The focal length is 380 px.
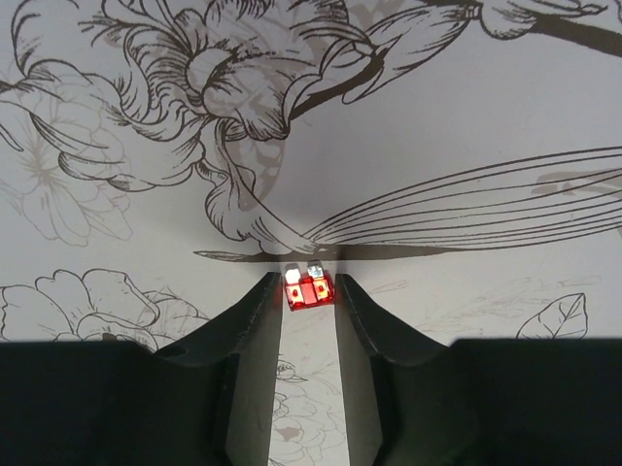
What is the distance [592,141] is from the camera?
0.123 m

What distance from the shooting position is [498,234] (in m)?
0.141

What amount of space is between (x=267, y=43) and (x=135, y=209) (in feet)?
0.243

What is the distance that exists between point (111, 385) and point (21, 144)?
12.6cm

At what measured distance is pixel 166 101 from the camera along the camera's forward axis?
0.118 m

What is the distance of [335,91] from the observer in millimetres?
116

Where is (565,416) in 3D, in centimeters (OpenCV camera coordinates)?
(2.0, 1.5, 3.0)

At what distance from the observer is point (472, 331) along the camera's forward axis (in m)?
0.166

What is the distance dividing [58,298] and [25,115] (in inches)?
3.04

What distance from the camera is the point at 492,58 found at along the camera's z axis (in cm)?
11.0

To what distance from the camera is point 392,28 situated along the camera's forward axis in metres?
0.107

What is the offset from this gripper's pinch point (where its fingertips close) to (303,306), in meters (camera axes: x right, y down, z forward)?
(0.003, 0.011, 0.005)

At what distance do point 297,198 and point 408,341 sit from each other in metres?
0.069

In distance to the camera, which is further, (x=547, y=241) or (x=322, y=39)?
(x=547, y=241)

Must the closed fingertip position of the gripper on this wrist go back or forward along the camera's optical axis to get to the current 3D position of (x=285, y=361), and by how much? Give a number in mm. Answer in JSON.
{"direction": "forward", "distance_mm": 27}

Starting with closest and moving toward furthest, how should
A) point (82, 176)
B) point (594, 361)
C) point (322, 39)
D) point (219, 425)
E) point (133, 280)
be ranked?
point (594, 361)
point (219, 425)
point (322, 39)
point (82, 176)
point (133, 280)

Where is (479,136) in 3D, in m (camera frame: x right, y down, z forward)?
(0.054, -0.032, 0.122)

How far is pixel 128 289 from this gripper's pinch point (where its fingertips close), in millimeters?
69

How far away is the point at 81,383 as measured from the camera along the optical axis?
0.033 m

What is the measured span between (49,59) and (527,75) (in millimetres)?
142

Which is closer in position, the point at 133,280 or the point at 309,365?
the point at 133,280

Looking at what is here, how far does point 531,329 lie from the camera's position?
0.165 meters

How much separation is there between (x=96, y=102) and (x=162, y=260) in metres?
0.061

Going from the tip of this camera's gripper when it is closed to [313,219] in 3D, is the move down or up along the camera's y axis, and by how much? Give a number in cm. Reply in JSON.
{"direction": "up", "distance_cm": 2.3}

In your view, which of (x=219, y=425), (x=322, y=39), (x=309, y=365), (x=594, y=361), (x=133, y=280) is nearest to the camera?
(x=594, y=361)

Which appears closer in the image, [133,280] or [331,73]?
[331,73]

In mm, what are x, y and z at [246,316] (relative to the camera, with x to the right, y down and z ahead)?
(-17, 21, 97)
